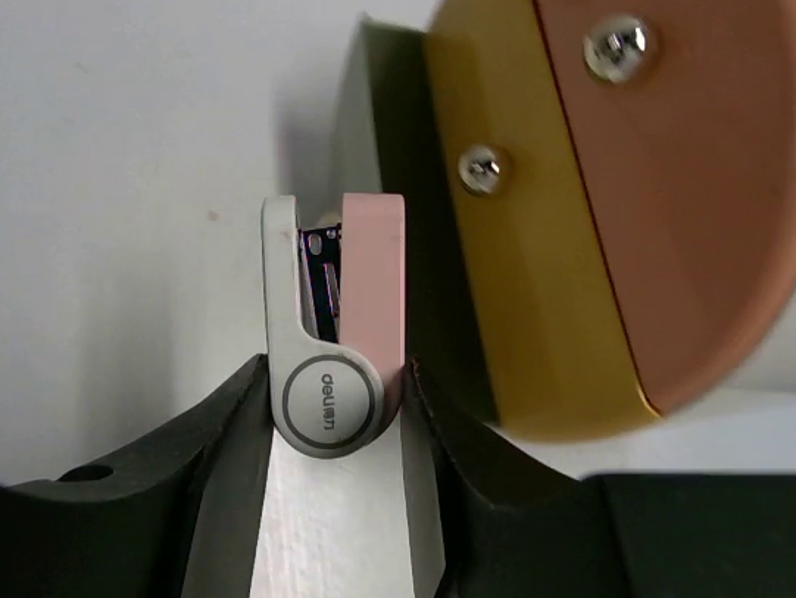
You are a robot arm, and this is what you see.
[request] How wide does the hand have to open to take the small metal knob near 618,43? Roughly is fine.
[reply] Approx. 2 cm
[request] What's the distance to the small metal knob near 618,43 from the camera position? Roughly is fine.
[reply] Approx. 18 cm
